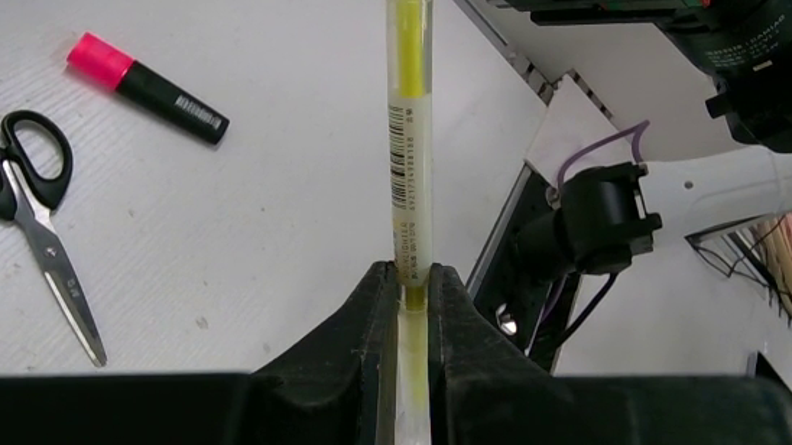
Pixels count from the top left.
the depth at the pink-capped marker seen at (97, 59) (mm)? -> about 364 millimetres
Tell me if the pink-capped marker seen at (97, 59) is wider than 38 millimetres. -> nope
